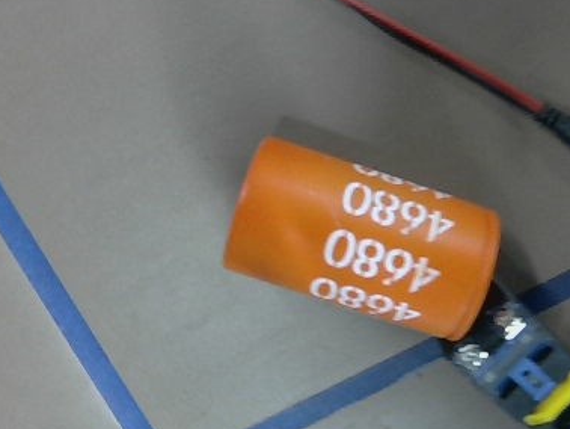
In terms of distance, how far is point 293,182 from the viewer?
215 millimetres

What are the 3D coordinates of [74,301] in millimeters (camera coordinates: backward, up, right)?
(-270, -32, -78)

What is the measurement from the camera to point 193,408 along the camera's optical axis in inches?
10.77

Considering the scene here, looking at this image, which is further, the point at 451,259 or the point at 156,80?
the point at 156,80

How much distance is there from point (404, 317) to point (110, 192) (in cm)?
11.7

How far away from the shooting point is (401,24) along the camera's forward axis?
0.802 feet

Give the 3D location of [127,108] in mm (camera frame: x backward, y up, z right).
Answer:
(-257, 38, -56)

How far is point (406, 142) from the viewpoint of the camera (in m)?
0.251

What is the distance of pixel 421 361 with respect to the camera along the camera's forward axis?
10.38 inches

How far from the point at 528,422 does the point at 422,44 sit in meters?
0.134

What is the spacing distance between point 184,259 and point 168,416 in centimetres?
6.2

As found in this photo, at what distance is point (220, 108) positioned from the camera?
0.255 m

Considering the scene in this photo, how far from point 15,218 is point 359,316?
0.430 feet

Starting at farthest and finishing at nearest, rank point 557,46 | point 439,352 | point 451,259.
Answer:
1. point 439,352
2. point 557,46
3. point 451,259

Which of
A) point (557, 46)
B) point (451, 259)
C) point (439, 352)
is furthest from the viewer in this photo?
point (439, 352)

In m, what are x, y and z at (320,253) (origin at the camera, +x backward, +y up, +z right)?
(-0.212, -0.012, 0.011)

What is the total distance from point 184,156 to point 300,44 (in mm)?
58

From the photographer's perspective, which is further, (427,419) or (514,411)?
(427,419)

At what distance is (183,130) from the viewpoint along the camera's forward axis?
10.11 inches

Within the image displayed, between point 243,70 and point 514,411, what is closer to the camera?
point 514,411

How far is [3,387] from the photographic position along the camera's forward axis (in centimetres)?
27.8

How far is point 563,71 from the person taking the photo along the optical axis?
0.242 metres

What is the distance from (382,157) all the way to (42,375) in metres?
0.152
